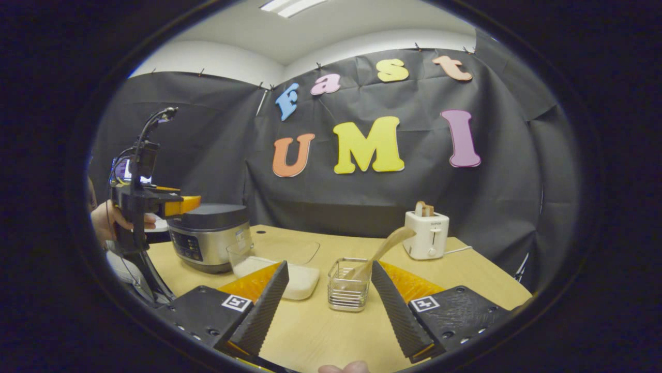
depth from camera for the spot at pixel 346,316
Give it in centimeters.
24.5 cm

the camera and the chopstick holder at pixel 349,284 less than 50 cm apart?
yes

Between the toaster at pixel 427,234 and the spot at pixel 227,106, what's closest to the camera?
the toaster at pixel 427,234

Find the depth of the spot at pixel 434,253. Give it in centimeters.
44.6 cm

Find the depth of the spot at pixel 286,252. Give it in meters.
0.611 m

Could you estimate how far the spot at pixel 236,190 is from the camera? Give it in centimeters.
122.0 cm

